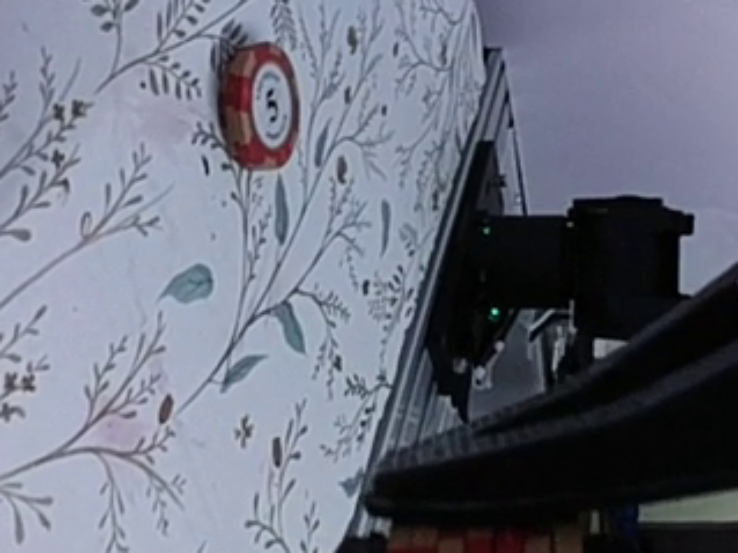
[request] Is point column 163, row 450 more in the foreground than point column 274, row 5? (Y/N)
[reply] Y
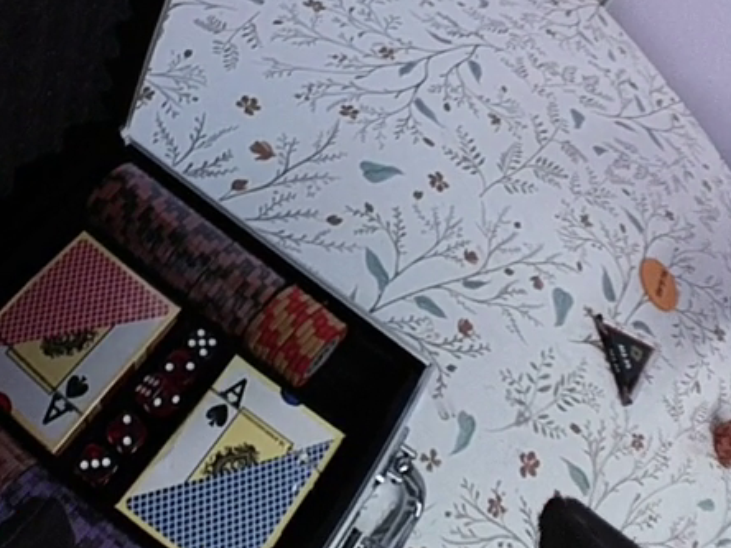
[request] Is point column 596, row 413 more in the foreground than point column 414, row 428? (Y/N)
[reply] N
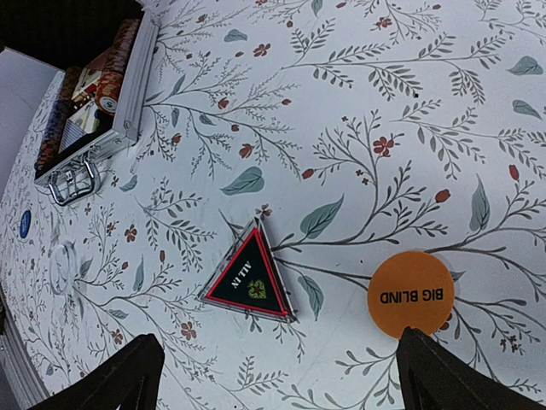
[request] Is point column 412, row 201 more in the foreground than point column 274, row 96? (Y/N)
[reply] Y
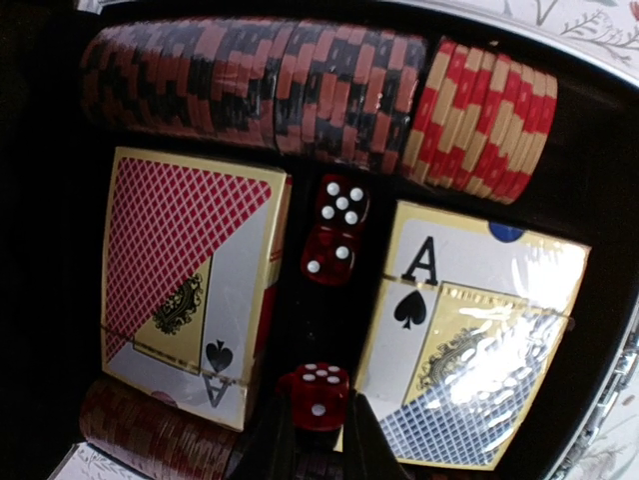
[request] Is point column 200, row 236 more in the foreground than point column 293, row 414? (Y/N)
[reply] N
